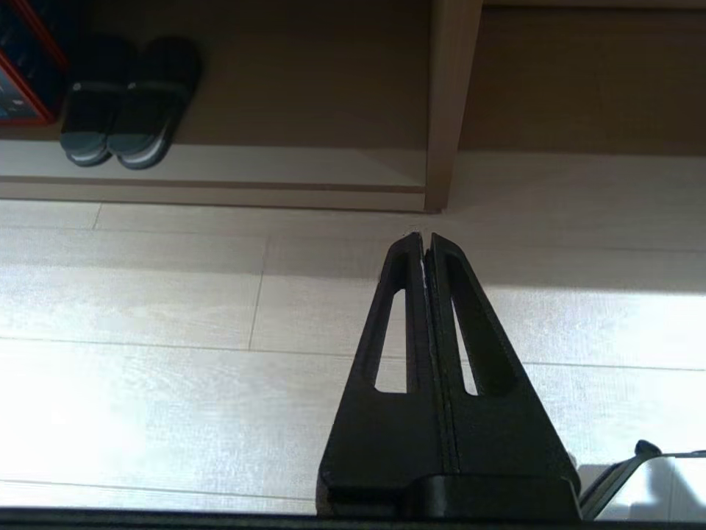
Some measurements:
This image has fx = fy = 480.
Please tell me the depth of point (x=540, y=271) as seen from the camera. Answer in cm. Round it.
about 74 cm
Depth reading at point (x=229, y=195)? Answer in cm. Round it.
about 80 cm
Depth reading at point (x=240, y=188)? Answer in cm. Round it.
about 78 cm
